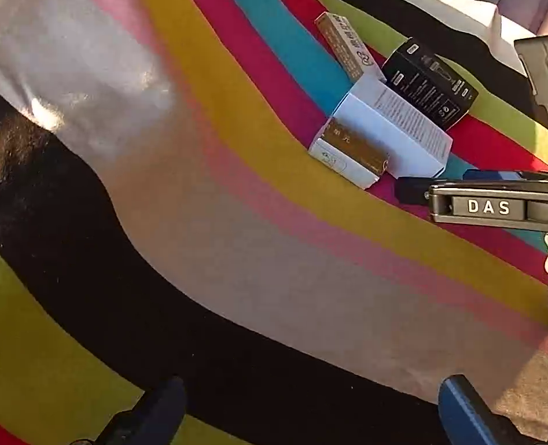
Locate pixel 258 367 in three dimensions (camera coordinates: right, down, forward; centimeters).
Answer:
(-0.7, 5.6, 13.1)

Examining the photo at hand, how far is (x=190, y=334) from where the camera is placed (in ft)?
0.44

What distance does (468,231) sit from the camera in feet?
0.74

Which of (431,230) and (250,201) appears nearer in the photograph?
(250,201)

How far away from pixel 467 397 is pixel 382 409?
49 mm

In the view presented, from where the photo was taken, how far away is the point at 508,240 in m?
0.23

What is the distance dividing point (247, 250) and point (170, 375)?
70mm

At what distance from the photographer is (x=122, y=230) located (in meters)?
0.13

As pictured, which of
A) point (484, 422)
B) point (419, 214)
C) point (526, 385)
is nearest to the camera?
point (484, 422)

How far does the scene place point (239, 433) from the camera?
0.11 metres

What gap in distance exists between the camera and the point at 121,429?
75mm

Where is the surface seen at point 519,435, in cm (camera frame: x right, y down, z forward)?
(6.4, 5.4, 6.4)

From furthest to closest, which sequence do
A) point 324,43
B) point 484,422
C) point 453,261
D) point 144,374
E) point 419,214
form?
point 324,43 > point 419,214 > point 453,261 > point 144,374 > point 484,422

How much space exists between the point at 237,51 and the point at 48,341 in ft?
0.61

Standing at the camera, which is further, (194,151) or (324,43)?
(324,43)

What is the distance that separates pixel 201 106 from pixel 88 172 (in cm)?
7.7

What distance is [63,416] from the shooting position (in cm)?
9.2

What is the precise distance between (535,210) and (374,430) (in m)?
0.12

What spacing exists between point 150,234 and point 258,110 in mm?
107

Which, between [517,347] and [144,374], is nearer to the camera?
[144,374]

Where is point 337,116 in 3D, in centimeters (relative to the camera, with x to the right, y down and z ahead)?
(4.0, -7.0, 22.6)

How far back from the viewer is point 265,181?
197 mm

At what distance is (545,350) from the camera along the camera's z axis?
6.24 inches
